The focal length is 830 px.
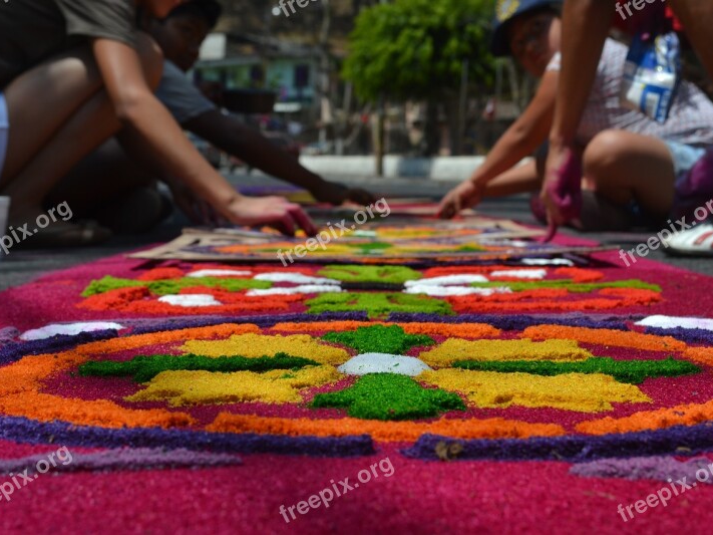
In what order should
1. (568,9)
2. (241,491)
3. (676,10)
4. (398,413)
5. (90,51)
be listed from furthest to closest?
(90,51) > (568,9) > (676,10) > (398,413) > (241,491)

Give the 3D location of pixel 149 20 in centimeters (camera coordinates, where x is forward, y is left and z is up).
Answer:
(323, 81, 96)

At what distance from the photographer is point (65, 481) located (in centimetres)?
75

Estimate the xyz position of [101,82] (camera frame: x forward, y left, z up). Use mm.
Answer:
(2612, 805, 583)

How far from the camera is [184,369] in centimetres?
112

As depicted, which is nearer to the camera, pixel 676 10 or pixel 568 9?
pixel 676 10

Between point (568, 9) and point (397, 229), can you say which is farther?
point (397, 229)

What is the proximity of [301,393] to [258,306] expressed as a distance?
0.65 meters

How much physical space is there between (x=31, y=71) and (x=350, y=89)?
2353cm

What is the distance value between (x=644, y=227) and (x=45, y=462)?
10.5 ft

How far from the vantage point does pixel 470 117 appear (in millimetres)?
20773

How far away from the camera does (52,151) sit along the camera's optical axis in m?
2.67

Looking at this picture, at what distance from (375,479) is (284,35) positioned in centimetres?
4380

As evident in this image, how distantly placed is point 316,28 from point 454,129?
20.3 metres

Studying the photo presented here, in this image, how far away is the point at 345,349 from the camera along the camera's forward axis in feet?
4.13

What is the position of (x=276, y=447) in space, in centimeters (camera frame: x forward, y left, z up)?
(81, 8, -18)

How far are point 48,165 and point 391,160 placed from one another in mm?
14400

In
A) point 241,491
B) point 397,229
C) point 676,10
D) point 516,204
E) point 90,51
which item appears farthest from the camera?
point 516,204

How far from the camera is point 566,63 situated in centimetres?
164

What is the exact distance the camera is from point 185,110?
3395 millimetres

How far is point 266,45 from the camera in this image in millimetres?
24180

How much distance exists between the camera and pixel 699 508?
70 cm
